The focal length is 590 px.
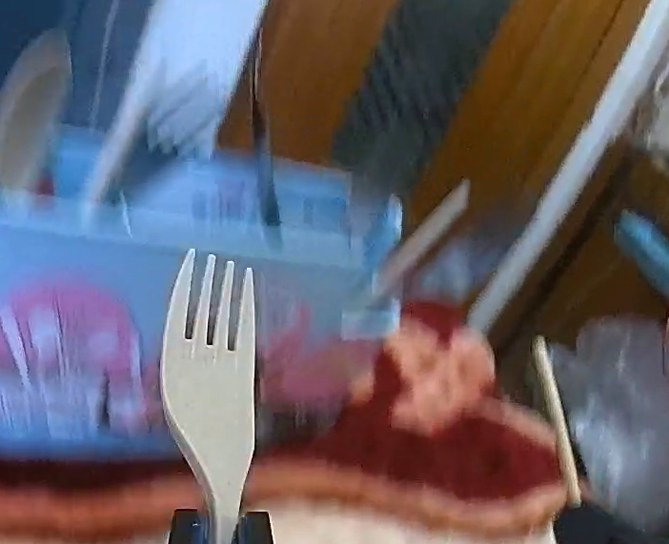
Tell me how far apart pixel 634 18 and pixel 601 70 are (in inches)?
7.09

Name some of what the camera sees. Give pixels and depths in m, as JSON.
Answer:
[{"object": "light-blue utensil box", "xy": [58, 332], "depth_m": 0.178}, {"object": "beige plastic fork", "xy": [211, 372], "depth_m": 0.134}]

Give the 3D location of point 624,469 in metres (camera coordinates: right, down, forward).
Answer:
(0.270, 0.162, 0.466)

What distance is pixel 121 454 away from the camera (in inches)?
8.67

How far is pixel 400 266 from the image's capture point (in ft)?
0.919

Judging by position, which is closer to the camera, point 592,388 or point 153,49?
point 592,388

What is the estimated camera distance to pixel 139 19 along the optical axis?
1.401 m

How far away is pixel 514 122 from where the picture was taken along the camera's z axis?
4.804ft

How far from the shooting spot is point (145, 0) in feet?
4.503

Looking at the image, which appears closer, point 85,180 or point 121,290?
point 121,290

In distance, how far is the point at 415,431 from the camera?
12.64 inches

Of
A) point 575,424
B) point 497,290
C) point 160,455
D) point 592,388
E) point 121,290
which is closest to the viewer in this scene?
point 121,290

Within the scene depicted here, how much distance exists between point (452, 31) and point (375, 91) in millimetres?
255

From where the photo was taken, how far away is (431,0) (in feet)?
4.376

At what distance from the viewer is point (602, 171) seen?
4.357 feet

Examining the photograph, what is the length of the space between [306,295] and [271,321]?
0.053 ft

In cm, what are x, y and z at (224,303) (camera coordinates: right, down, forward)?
(-2.8, 0.8, 14.7)

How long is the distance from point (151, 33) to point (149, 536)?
5.129 ft
